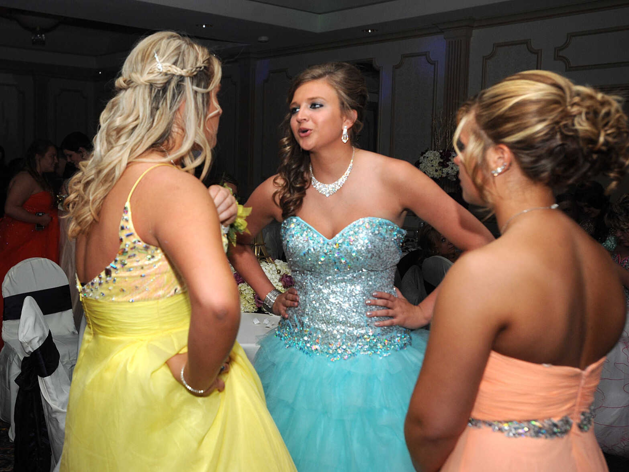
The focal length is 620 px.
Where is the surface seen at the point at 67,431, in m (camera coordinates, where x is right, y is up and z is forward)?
(-0.61, -0.48, 1.51)

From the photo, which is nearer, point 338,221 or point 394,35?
point 338,221

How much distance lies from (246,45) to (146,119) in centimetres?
798

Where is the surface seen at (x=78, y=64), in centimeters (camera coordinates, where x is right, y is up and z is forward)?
(-442, 321, 1154)

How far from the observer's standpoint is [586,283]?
1097mm

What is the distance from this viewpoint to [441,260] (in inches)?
158

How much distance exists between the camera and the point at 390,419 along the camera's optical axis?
1.93 m

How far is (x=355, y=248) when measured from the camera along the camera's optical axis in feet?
6.77

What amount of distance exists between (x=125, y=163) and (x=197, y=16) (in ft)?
19.3

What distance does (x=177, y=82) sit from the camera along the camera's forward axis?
1419mm

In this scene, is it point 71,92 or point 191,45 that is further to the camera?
point 71,92

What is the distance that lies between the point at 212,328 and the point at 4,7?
836 cm

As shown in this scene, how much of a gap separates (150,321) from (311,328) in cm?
80

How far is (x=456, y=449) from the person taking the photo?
3.81 ft

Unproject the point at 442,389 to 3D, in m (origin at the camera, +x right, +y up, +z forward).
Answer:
(0.22, -0.27, 1.07)

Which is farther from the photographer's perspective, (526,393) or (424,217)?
(424,217)

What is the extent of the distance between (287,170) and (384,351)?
75 cm

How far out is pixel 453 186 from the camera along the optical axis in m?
6.59

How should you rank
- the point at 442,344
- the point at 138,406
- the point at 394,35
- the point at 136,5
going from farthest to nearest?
the point at 394,35, the point at 136,5, the point at 138,406, the point at 442,344

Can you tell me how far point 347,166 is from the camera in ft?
7.22

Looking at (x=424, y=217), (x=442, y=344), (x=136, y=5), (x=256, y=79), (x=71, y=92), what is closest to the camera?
(x=442, y=344)

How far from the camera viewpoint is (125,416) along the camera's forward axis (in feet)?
4.50

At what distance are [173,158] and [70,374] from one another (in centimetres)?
223
